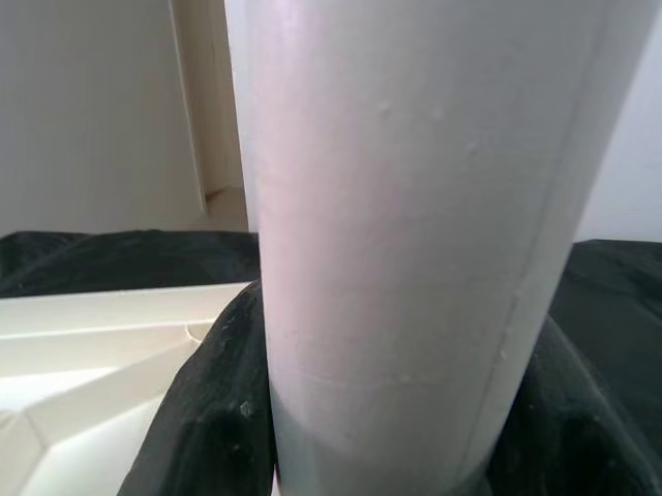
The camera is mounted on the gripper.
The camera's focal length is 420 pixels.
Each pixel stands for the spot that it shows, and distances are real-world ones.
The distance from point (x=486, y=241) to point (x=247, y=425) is 40 mm.
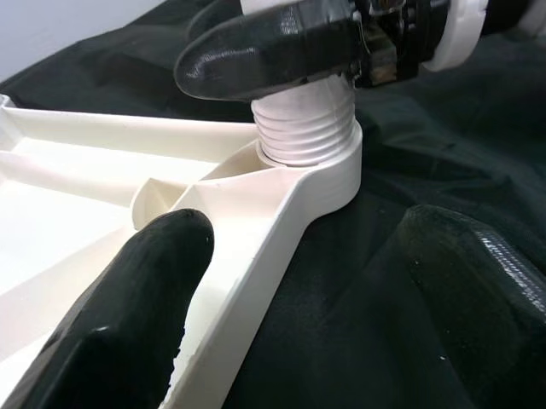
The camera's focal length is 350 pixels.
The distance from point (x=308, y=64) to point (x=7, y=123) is 323 mm.
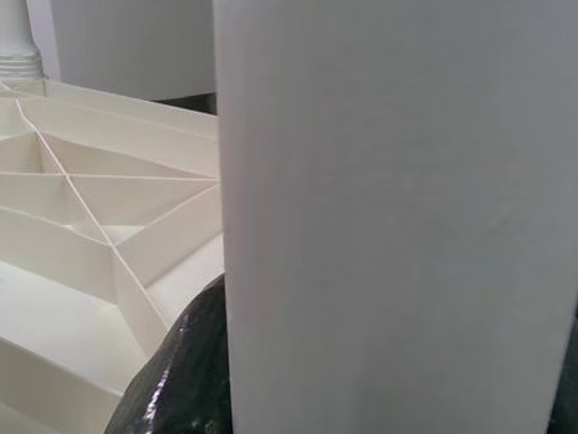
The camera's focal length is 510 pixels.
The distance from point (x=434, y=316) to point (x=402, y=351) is 5 mm.
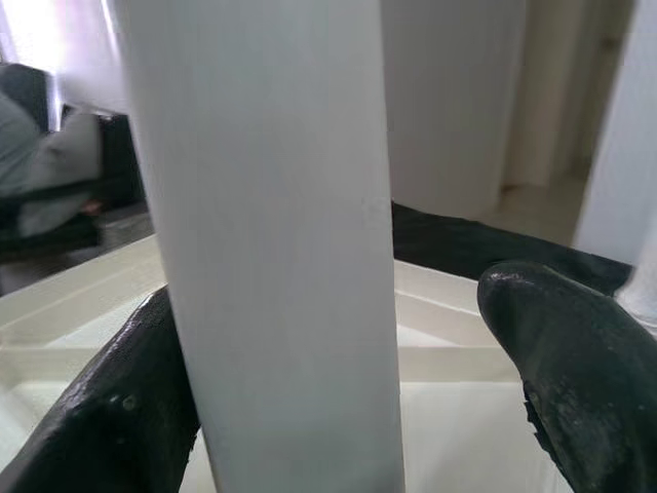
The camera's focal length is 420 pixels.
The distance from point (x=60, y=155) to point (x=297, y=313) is 984 mm.
